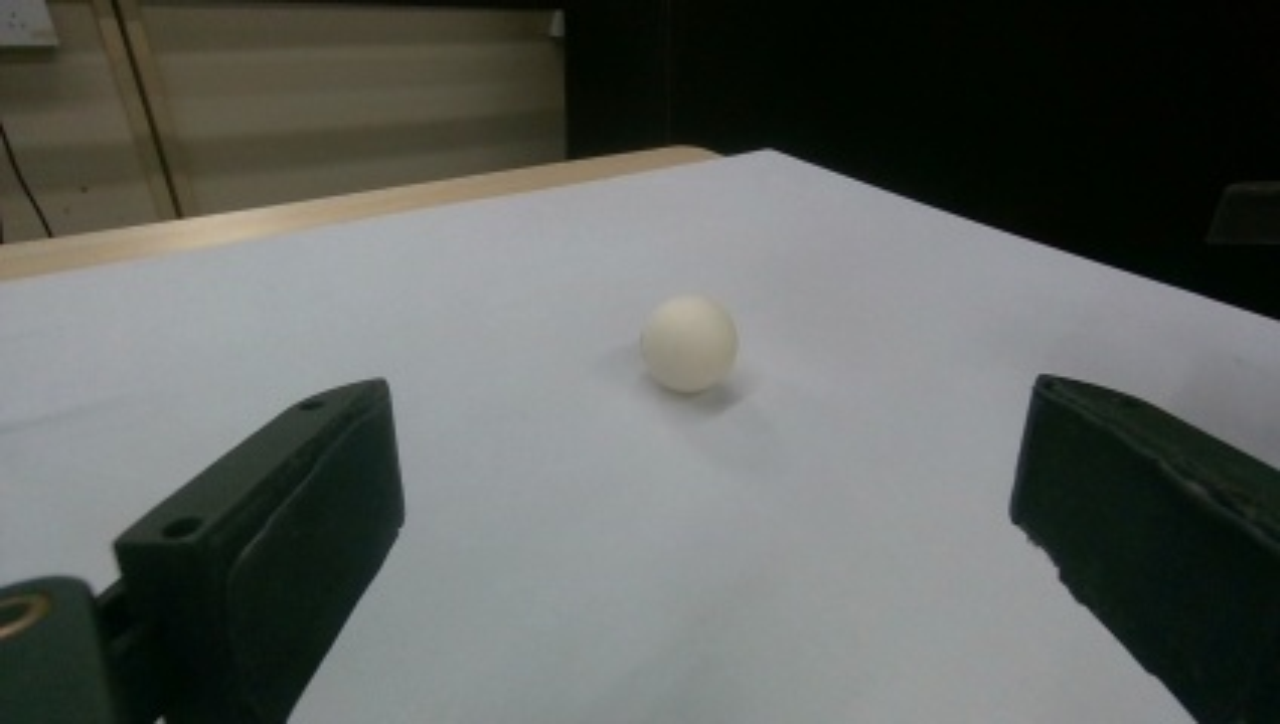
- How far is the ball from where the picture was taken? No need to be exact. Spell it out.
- ten inches
